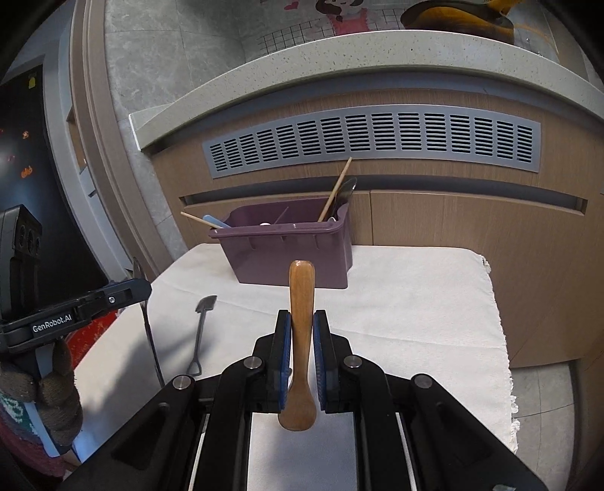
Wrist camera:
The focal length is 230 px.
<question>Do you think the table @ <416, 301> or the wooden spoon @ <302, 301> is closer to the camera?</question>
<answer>The wooden spoon is closest.</answer>
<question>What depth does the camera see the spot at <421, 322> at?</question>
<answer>Estimated at 0.235 metres.</answer>
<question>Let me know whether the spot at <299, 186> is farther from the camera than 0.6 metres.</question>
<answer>no</answer>
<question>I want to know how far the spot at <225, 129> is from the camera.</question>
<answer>The depth is 0.360 metres.</answer>
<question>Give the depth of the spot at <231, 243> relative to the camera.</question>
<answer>Its depth is about 0.321 metres.</answer>
